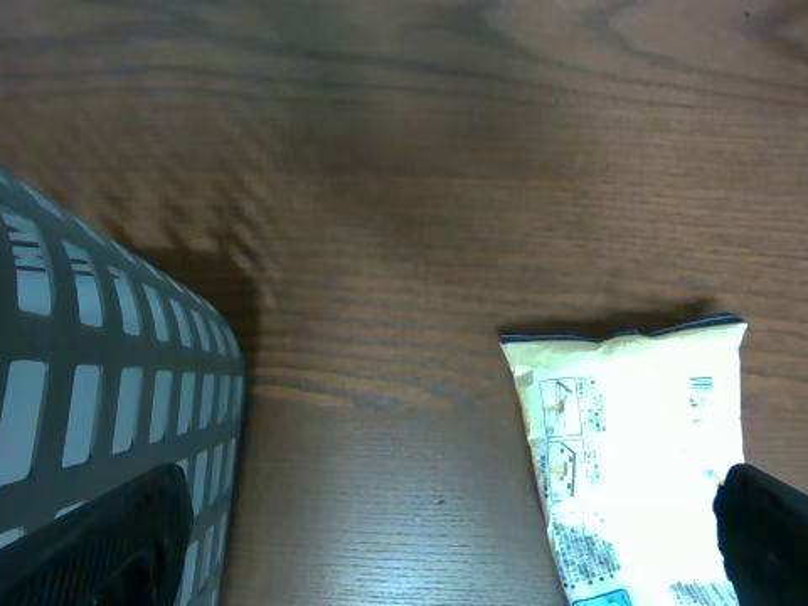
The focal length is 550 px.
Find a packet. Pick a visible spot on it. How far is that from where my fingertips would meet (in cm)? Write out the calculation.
Where the fingertips would meet: at (443, 497), depth ≈ 9.5 cm
Packet: at (630, 396), depth ≈ 28.7 cm
Ahead = object depth - fingertip depth = 28.7 - 9.5 = 19.2 cm
Right of the fingertips ≈ 9.6 cm
Down from the fingertips ≈ 1.5 cm
Distance = √(ahead² + right² + down²) = √(19.2² + 9.6² + 1.5²) = 21.5 cm
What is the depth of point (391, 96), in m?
0.35
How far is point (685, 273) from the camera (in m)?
0.34
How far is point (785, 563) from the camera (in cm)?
7.1
